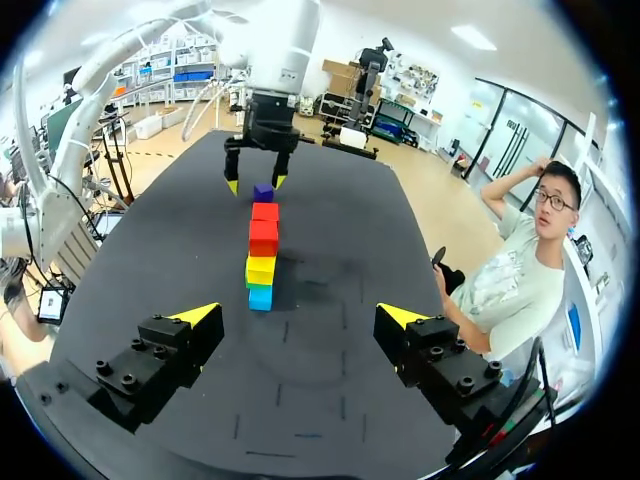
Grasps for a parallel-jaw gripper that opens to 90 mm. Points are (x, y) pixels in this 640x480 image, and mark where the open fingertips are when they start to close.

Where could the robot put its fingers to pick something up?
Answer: [[241, 245], [285, 249]]

